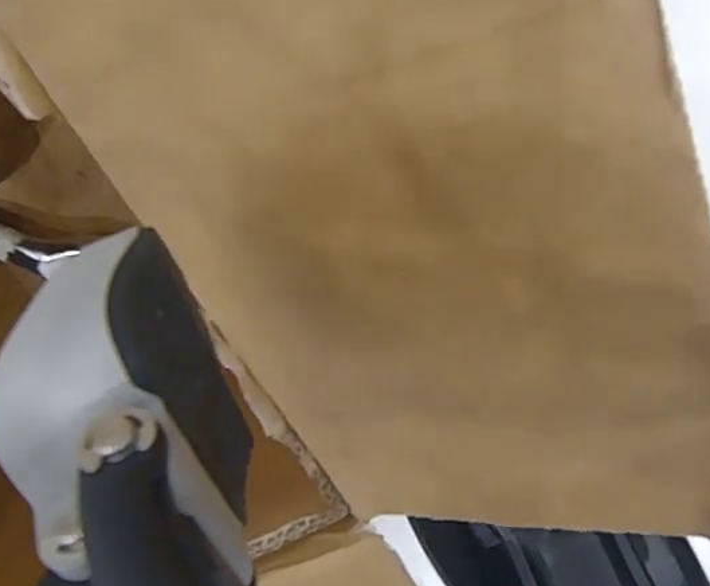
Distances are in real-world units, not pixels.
distance between the spot at pixel column 286, row 131 and the spot at pixel column 393, row 11 = 0.032 metres
farther one between the spot at pixel column 389, row 569 and the spot at pixel column 393, row 11 = the spot at pixel column 389, row 569
3D dist the spot at pixel column 569, row 180 to the spot at pixel column 389, row 252 = 0.039 metres
Euclidean distance the spot at pixel column 389, row 569 to the spot at pixel column 65, row 12 = 0.171 metres
range to the spot at pixel column 286, row 131 = 0.117 metres
distance from camera to the spot at pixel column 569, row 180 = 0.097 metres
